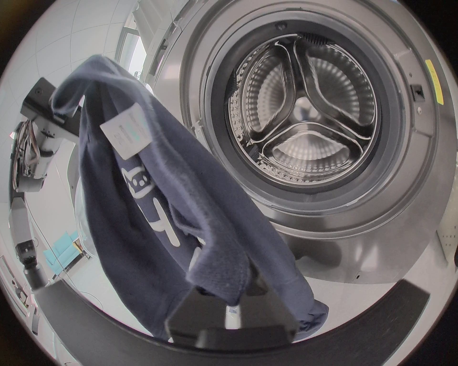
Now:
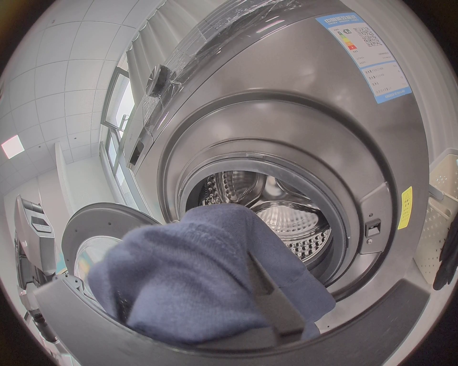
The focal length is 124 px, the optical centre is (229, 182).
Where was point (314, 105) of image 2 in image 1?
out of view
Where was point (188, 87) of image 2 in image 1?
out of view
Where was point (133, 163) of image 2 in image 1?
[152, 74]
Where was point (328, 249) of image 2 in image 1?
[377, 144]
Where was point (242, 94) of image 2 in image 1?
out of view
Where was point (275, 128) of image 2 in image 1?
out of view
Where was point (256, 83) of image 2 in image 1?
out of view
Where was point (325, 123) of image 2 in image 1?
out of view
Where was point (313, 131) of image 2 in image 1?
out of view
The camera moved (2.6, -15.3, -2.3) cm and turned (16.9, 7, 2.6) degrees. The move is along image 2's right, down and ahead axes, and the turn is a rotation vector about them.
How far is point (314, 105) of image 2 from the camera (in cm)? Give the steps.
Match in image 1: out of view, so can't triangulate
Depth by eye ≈ 9.1 cm
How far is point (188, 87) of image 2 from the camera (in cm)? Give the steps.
Match in image 1: out of view, so can't triangulate
Depth by eye ≈ 14.0 cm
